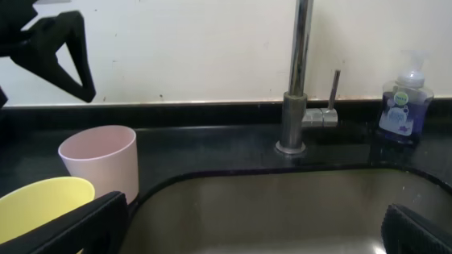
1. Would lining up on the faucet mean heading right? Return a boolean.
True
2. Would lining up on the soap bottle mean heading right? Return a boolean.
True
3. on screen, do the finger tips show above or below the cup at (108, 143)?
The finger tips appear below the cup at (108, 143) in the picture.
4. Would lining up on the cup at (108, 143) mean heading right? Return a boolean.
False
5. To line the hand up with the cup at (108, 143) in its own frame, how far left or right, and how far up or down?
Go 183 millimetres left and 103 millimetres down.
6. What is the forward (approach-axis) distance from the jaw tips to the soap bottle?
It's 347 millimetres.
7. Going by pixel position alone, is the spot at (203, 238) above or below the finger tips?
In the image, the spot at (203, 238) is below the finger tips.
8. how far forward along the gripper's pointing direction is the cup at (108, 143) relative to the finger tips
I'd say 193 millimetres.
